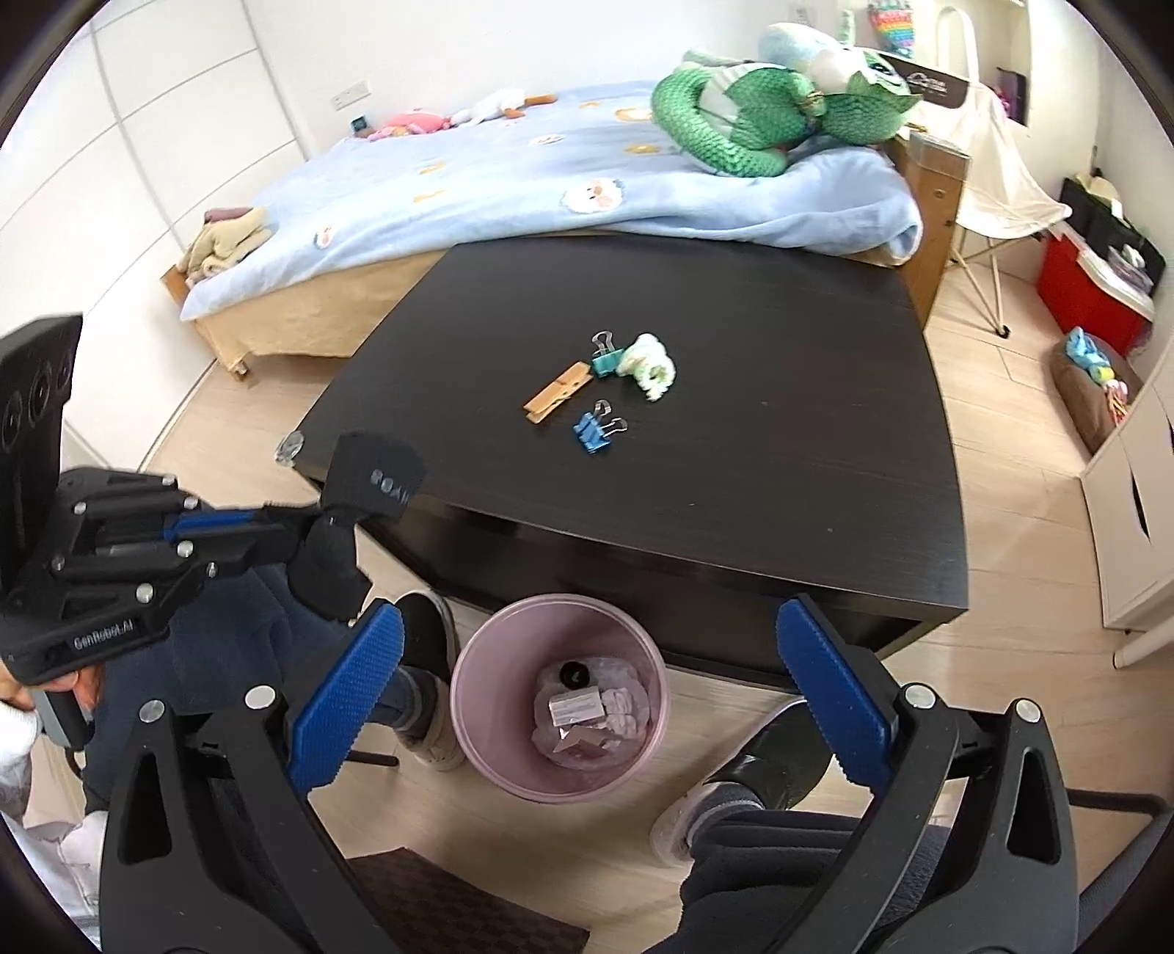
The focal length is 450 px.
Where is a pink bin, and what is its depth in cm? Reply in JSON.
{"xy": [532, 634], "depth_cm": 48.2}
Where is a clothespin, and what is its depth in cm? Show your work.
Location: (577, 376)
Edge pixels: (527, 417), (588, 366)
Span in pixels = √((588 - 527)² + (417 - 366)²) = 80 px
Physical span ≈ 6.3 cm
Distance from the camera = focal length × physical span / span in pixels = 450 × 6.3 / 80 = 35.4 cm
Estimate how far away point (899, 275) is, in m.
0.38
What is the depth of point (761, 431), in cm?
29.4
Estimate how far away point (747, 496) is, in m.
0.27
